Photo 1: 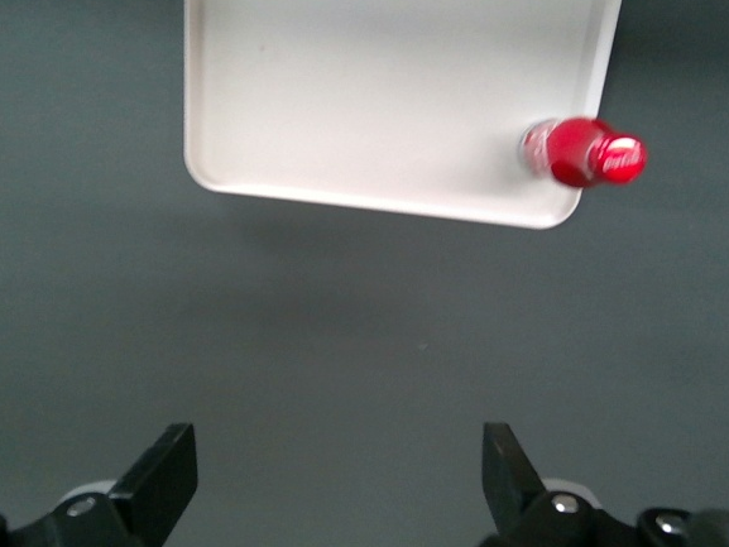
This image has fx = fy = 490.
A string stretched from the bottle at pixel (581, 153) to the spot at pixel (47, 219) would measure 19.9 inches.
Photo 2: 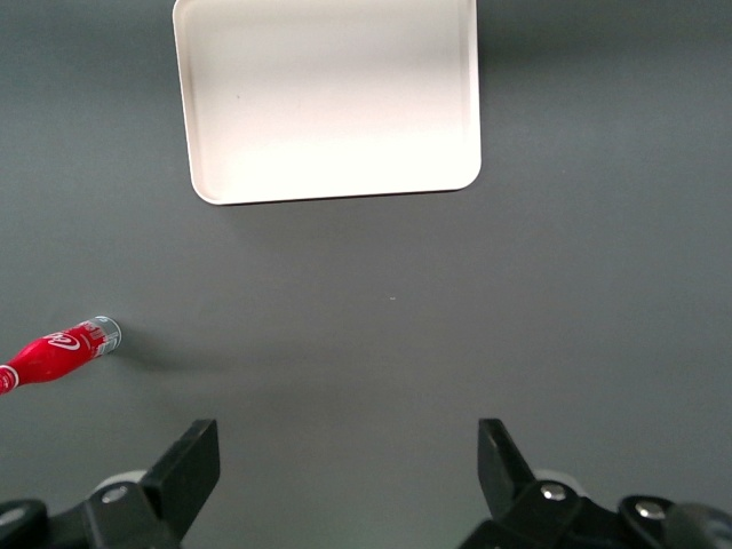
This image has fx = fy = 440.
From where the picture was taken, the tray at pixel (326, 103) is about 22.5 inches away.
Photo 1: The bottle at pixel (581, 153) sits 12.4 inches from the camera.
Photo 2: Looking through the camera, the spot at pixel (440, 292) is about 23.8 inches away.
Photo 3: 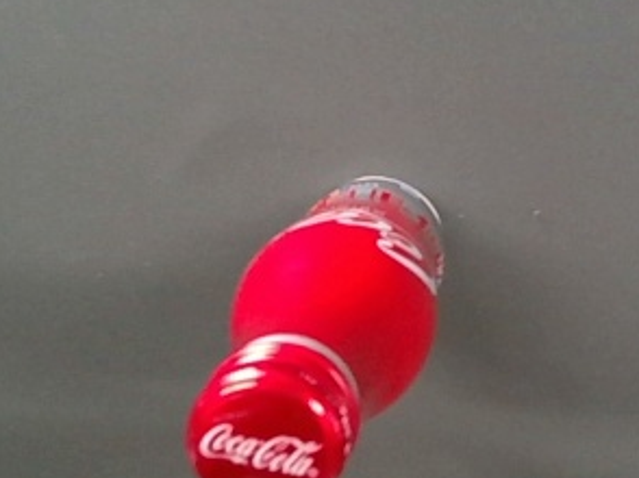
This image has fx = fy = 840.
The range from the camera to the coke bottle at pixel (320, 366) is 5.9 inches.
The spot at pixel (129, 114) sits 12.9 inches from the camera.
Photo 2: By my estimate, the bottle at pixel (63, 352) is 20.3 inches from the camera.
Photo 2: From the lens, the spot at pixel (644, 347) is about 24.1 inches away.
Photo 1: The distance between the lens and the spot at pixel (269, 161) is 18.2 inches.
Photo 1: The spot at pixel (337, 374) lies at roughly 20.3 inches from the camera.
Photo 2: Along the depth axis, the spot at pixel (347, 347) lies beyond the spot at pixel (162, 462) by 19.7 inches.
